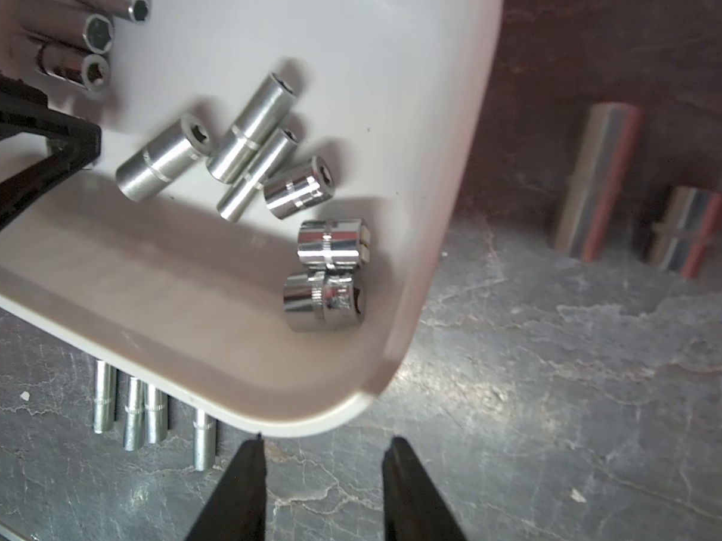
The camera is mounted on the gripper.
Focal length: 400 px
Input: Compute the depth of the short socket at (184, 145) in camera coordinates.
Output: The depth is 18.2 centimeters.
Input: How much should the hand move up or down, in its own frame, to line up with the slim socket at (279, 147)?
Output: The up/down move of the end effector in its own frame that lines it up with the slim socket at (279, 147) is 4.4 centimeters up.
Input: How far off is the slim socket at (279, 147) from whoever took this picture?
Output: The slim socket at (279, 147) sits about 17.2 centimeters away.
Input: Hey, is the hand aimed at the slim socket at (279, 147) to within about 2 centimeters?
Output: nope
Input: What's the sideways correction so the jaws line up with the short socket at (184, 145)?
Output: Roughly 6.2 centimeters to the left.
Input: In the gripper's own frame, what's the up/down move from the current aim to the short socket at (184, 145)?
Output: Roughly 4.2 centimeters up.
